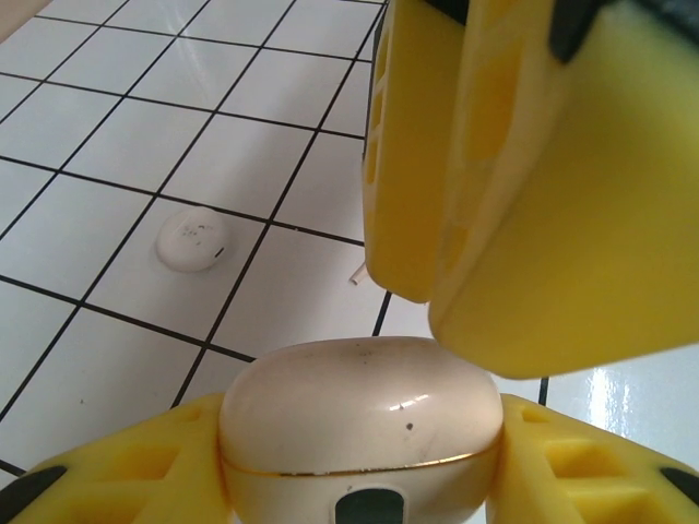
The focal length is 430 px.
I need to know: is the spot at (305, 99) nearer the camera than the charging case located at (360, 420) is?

No.

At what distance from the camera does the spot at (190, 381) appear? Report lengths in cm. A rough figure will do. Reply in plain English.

The camera is separated from the spot at (190, 381) by 26 centimeters.

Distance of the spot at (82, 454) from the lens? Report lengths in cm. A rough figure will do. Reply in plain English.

Looking through the camera, the spot at (82, 454) is about 7 centimeters away.

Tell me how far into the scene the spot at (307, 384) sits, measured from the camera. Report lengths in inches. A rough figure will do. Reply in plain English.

Seen from the camera, the spot at (307, 384) lies at a depth of 3 inches.

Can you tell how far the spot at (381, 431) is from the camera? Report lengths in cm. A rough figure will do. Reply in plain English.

From where the picture was taken, the spot at (381, 431) is about 7 centimeters away.

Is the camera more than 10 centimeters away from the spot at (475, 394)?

No.

